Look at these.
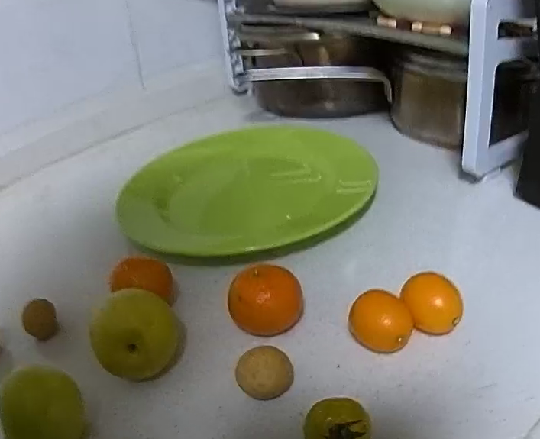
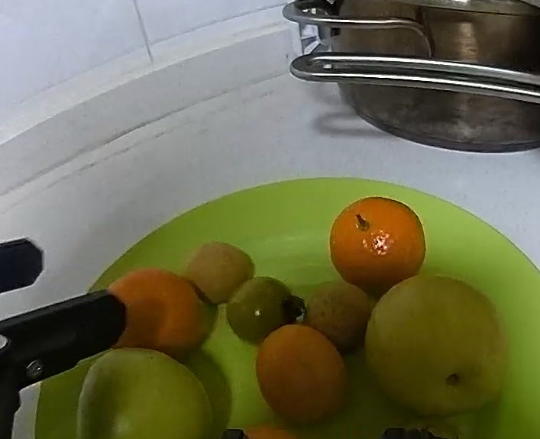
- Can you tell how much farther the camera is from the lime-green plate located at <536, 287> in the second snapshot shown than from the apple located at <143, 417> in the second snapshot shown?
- The lime-green plate located at <536, 287> in the second snapshot shown is 3.9 cm farther back.
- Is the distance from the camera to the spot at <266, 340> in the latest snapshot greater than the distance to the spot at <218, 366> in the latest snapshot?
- No
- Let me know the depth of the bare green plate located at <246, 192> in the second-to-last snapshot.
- Somewhere near 40.5 cm.
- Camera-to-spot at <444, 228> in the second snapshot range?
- Around 20.8 cm.
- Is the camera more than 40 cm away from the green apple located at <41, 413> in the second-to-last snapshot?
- No
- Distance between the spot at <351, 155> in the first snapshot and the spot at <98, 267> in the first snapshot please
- Looks like 23.3 cm.
